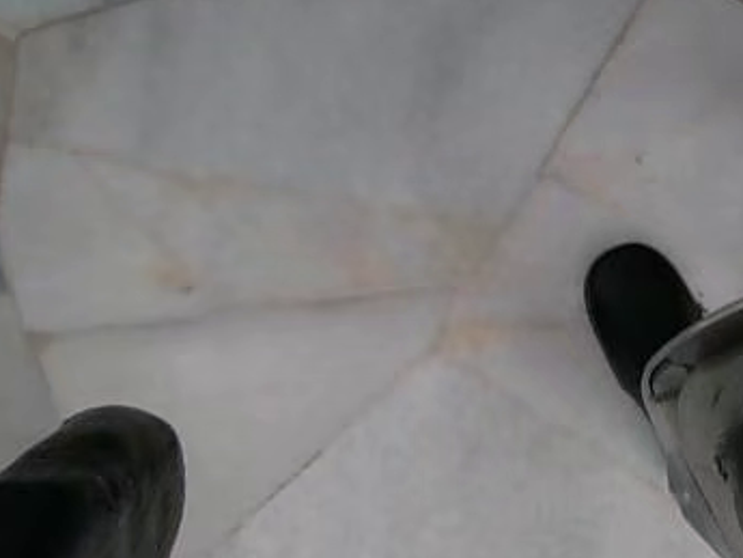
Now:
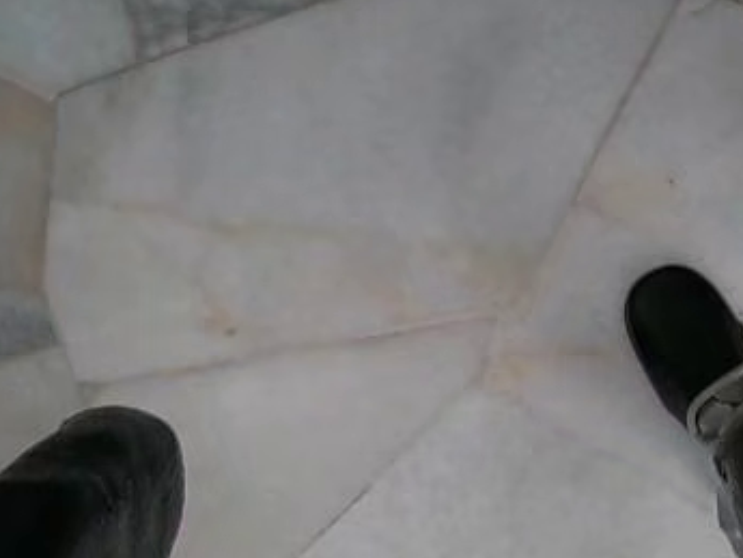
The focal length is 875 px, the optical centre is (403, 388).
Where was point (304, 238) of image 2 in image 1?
[268, 195]
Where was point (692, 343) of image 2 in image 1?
[648, 320]
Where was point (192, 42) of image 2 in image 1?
out of view
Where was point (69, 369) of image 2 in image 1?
[18, 318]
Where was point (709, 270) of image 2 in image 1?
[670, 250]
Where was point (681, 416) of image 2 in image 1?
[635, 388]
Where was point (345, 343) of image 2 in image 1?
[304, 305]
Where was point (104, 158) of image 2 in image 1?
[65, 102]
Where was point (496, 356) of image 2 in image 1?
[456, 326]
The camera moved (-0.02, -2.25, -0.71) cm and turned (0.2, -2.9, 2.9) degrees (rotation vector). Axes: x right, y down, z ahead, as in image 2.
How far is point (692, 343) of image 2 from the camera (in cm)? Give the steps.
Match in image 1: (648, 320)
Lens distortion: small
With the camera's turn undone = (648, 320) rotated by (-0.2, 2.9, -2.9) degrees = (693, 308)
Disparity in y = 308 - 343 = -35 px
Pixels from centre = 308 - 388 = -80 px
Depth = (focal length * move down - pixels from centre * move ahead) / disparity = (875 * (-2.25) - (-80) * (-0.71)) / (-35) = (-1968.75 - 56.8) / (-35) = -2025.55 / (-35) = 57.9 cm
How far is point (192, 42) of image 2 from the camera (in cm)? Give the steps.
Match in image 1: out of view, so can't triangulate
Depth ≈ 65.7 cm
